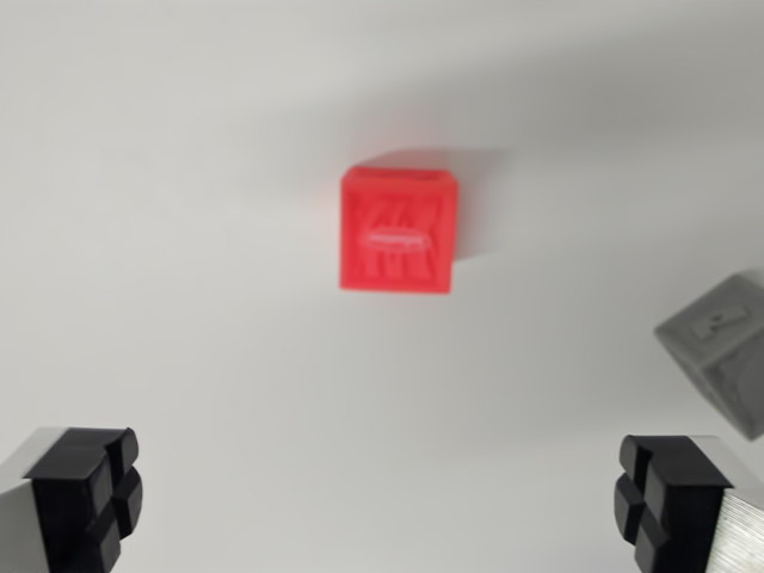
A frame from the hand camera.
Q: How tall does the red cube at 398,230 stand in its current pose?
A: The red cube at 398,230 stands 53 millimeters high.
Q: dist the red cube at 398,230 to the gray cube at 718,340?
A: The gray cube at 718,340 lies at a distance from the red cube at 398,230 of about 172 millimeters.
